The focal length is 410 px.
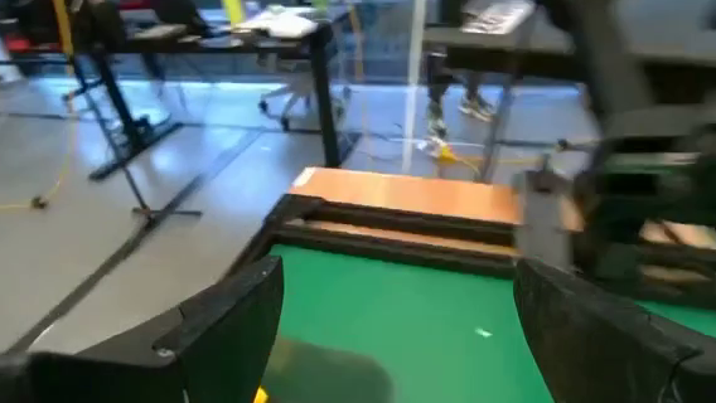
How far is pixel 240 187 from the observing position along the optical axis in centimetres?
221.0

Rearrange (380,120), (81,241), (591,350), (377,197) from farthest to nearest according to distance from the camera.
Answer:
(380,120) → (81,241) → (377,197) → (591,350)

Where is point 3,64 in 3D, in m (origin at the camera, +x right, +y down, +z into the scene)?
(-3.147, -1.214, 3.649)

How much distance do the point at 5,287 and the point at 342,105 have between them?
201.6cm

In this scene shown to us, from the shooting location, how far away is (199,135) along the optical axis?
2.768 m

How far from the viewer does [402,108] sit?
2811 millimetres

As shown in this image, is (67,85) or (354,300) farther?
(67,85)

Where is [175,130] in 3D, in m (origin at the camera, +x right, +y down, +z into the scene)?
(-1.278, -0.500, 2.881)

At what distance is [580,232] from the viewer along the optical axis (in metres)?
0.420

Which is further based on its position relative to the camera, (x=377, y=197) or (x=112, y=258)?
(x=112, y=258)

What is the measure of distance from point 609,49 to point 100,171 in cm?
270.5

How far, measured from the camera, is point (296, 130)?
2.711 metres

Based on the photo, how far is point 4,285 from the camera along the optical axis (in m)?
1.740

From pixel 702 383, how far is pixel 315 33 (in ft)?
6.155

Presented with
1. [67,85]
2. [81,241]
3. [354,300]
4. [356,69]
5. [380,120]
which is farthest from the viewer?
[67,85]

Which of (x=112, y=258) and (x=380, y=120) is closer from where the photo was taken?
(x=112, y=258)

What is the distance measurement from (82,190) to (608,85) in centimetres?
262.9

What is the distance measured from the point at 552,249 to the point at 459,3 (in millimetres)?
477

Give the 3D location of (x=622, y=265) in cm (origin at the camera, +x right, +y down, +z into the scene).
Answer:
(24.7, 5.9, 37.3)

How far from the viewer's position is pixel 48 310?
5.262 ft

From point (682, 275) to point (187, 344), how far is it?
46.3 cm

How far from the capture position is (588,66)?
40.6cm

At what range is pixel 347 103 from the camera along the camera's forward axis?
2969 millimetres
